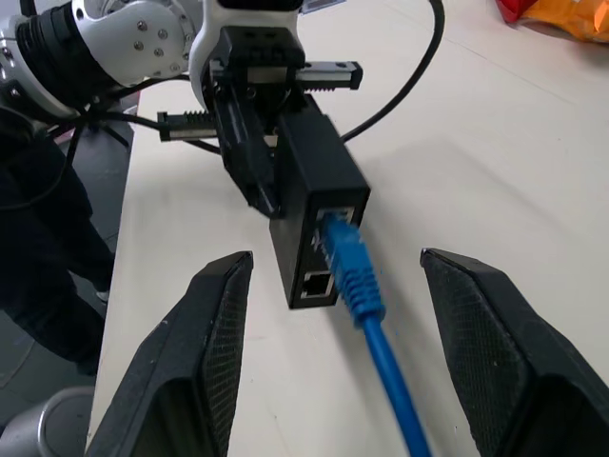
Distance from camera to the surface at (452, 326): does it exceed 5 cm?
Yes
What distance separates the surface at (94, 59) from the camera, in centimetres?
Around 21.3 cm
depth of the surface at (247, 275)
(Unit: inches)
Around 4.4 in
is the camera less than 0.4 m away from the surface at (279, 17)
Yes
